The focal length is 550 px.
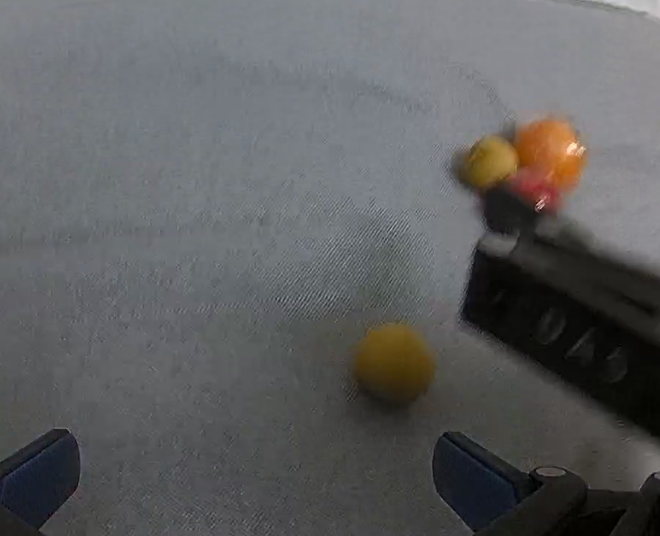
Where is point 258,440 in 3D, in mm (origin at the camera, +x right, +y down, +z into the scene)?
(-23, 57, 174)

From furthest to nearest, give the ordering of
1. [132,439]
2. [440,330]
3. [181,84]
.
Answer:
[181,84] > [440,330] > [132,439]

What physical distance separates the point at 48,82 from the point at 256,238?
0.467 ft

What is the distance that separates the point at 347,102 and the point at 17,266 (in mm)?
171

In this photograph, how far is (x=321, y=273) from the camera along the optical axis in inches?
8.31

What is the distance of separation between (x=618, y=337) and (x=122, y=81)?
9.49 inches

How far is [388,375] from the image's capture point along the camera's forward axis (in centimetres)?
18.4

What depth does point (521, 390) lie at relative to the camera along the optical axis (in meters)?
0.199

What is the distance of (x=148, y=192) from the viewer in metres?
0.215

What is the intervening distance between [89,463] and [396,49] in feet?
0.858

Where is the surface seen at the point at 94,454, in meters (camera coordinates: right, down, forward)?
(-0.076, 0.061, 0.159)

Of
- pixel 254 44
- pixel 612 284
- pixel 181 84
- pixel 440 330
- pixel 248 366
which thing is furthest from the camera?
pixel 254 44

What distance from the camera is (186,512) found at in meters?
0.156

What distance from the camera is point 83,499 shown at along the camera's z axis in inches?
5.93

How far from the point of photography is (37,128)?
0.223m

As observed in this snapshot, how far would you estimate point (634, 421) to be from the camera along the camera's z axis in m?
0.105

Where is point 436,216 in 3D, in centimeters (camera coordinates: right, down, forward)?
(4.7, -2.3, 23.7)

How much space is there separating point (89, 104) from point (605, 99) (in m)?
0.306

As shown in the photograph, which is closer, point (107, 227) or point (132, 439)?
point (132, 439)

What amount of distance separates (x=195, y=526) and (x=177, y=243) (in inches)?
4.18

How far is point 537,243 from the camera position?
0.454ft

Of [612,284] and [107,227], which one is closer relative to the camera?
[612,284]

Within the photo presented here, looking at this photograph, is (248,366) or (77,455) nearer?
(77,455)
